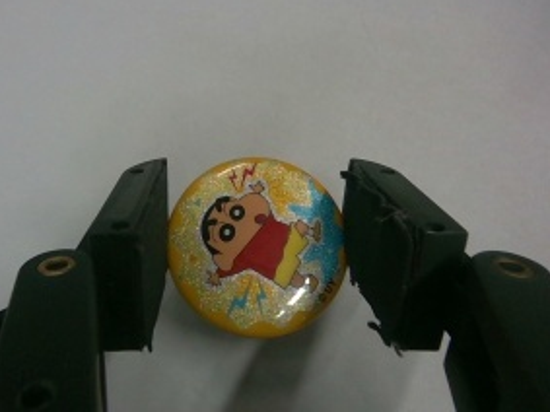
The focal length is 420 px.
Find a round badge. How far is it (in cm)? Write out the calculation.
Location: (255, 224)
Edge pixels: (257, 158), (257, 337)
Apparent size = 337 - 158 = 179 px
Real size ≈ 3.8 cm
Depth = focal length × real size / apparent size = 420 × 3.8 / 179 = 8.9 cm
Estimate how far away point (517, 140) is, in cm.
13.8
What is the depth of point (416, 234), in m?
0.068
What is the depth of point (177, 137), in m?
0.143
